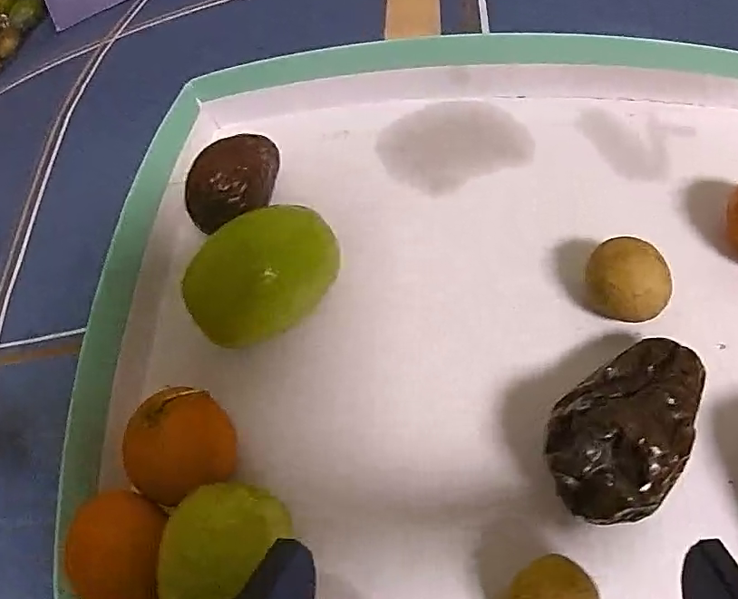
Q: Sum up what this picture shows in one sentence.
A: A shallow white tray with a green rim holds an assortment of orange, green, yellowish-brown and dark fruit-like items, with dark gripper tips at the bottom edge.
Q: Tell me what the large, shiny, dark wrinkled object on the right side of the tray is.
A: It looks like a dark, wrinkled fruit, possibly an avocado.
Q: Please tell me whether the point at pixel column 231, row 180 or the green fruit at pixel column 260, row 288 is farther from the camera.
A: the point at pixel column 231, row 180
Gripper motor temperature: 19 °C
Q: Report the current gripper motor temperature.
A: 19 °C
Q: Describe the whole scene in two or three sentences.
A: A white tray with a pale green rim sits on a blue surface patterned with white and brown lines. Orange, green and dark brown fruit-like items are grouped along its left side, while yellowish-brown round ones and a large dark wrinkled one lie farther right. Two dark gripper tips poke in from the bottom of the view.
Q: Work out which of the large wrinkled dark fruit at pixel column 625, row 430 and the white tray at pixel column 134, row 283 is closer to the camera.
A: the large wrinkled dark fruit
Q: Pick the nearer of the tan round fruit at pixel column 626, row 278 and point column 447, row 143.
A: the tan round fruit at pixel column 626, row 278
